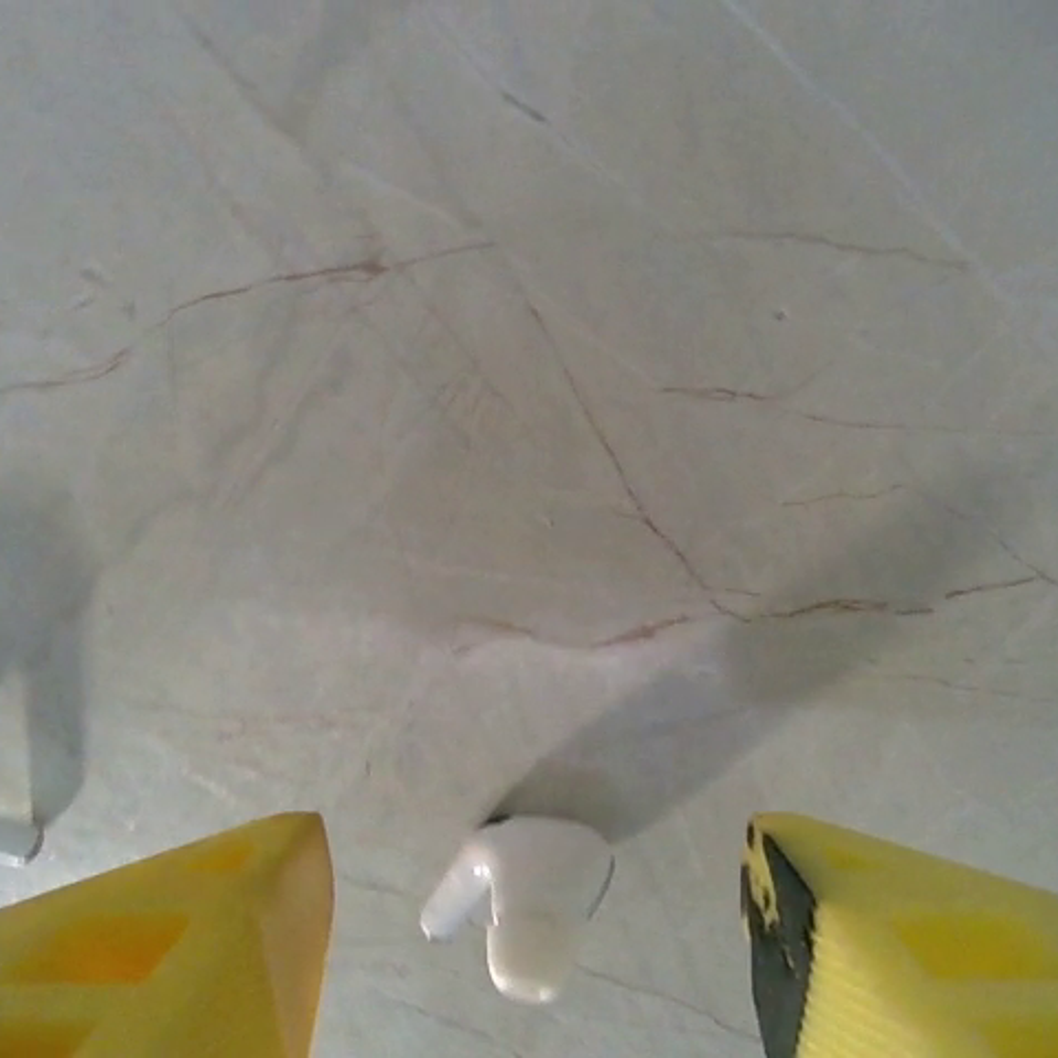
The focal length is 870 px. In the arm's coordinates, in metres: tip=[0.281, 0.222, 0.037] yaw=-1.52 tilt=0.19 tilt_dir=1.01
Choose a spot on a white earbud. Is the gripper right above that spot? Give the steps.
White earbud: at (534, 871)
Spot straight below the gripper: (562, 732)
Offset right in the image ≈ -0.004 m
Offset up in the image ≈ -0.020 m
Image right, in the arm's axes = (cos(yaw), sin(yaw)) = (cos(-1.52), sin(-1.52)) = (0.051, -0.999)
Image up, in the arm's axes = (-sin(yaw), cos(yaw)) = (0.999, 0.051)
Move = offset right * image right + offset up * image up = -0.004 * (0.051, -0.999) + (-0.020) * (0.999, 0.051) = (-0.020, 0.003) m
Target = tip + move = (0.281, 0.222) + (-0.020, 0.003) = (0.261, 0.225) m
Length of the move = sqrt((-0.020)^2 + 0.003^2) = 0.02022 m
Lined up (within 0.02 m)? 0.02022 >= 0.02, so no
